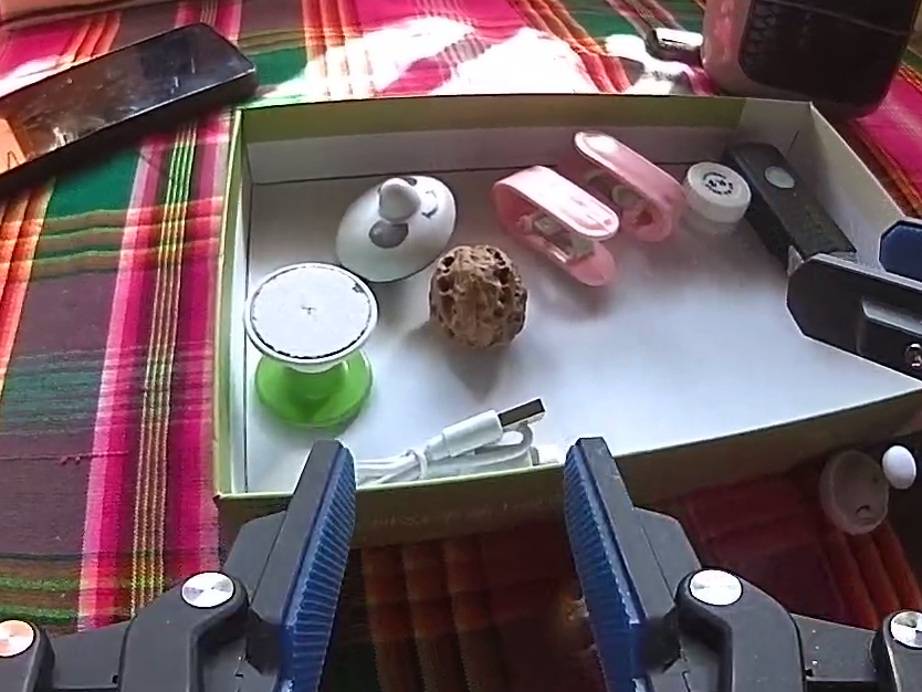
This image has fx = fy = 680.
in this photo, which way does the dark phone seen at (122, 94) have to slide to end up at the walnut: right or left?
right

Is the walnut narrow enough to grasp if the fingers open to 1.3 centimeters? Reply YES or NO.
NO

To place the dark phone at the walnut, would a person move it down or up in the picture?
down

